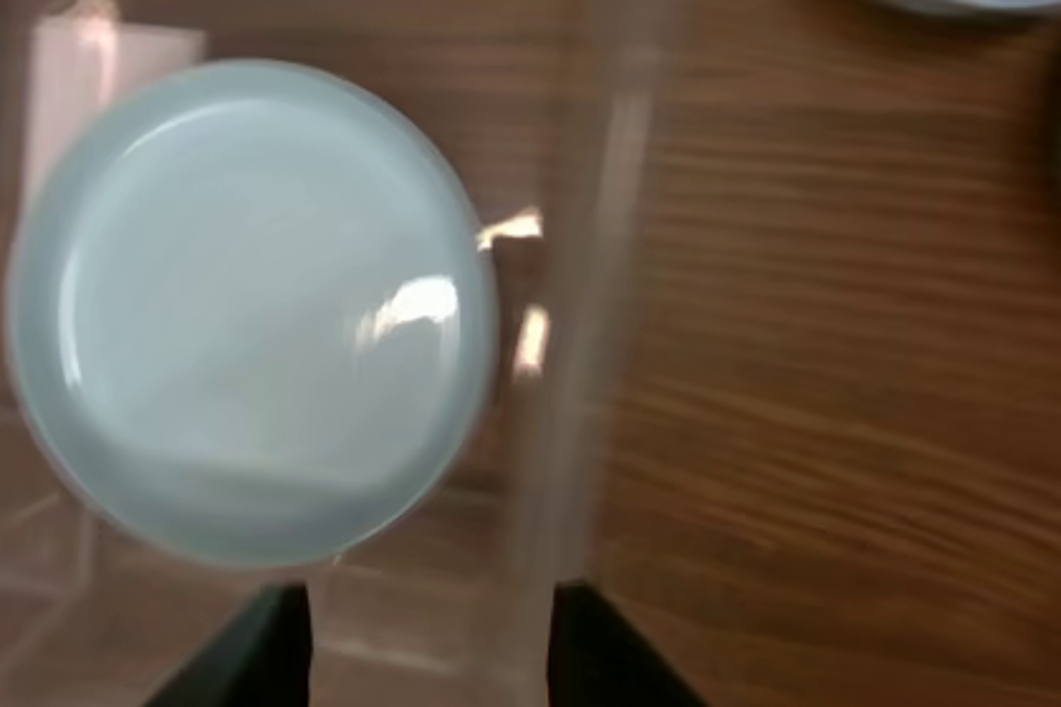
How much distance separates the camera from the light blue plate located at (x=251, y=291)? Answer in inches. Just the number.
12.5
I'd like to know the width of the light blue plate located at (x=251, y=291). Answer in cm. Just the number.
18.6
